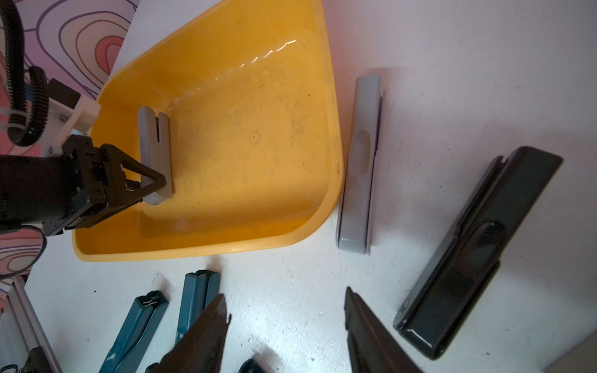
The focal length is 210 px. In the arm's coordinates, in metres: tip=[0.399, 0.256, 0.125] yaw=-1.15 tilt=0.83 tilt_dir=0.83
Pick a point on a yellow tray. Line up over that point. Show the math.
Yellow tray: at (237, 76)
Spot straight below the gripper: (340, 278)
Offset right in the picture ≈ -0.130 m
Offset up in the picture ≈ 0.246 m
Picture right, in the arm's axes = (cos(yaw), sin(yaw)) = (cos(-1.15), sin(-1.15)) = (0.408, -0.913)
Picture up, in the arm's axes = (-sin(yaw), cos(yaw)) = (0.913, 0.408)
Move = offset right × picture right + offset up × picture up = -0.130 × (0.408, -0.913) + 0.246 × (0.913, 0.408) = (0.172, 0.219) m
New position = tip + move = (0.399, 0.256) + (0.172, 0.219) = (0.571, 0.475) m
Length of the move = √(0.172² + 0.219²) = 0.278 m
Lined up to begin with (within 0.02 m)? 0.278 ≥ 0.02, so no
